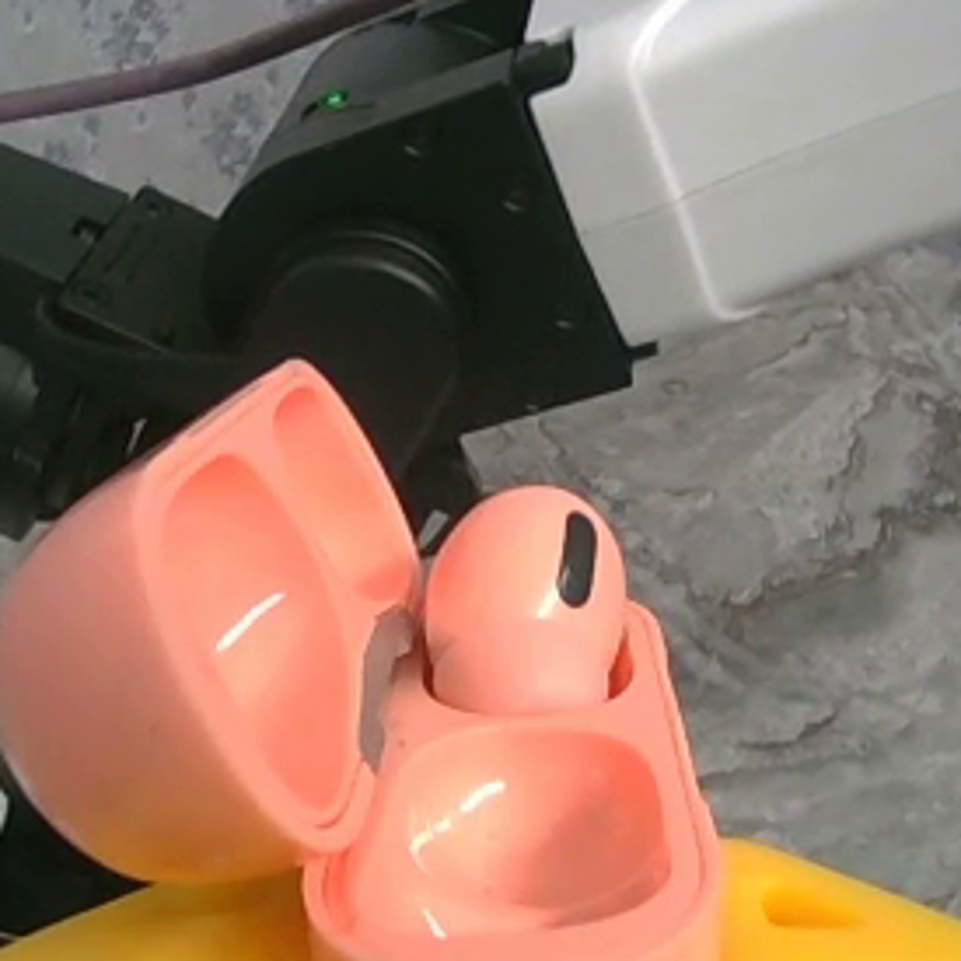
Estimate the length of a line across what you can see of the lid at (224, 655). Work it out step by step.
Actual span ≈ 2.1 cm
Endpoints: (109, 487), (350, 838)
Apparent span = √((350 - 109)² + (838 - 487)²) = 426 px
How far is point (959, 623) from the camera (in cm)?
52.0
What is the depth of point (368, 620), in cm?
9.1
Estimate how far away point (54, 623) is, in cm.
6.3
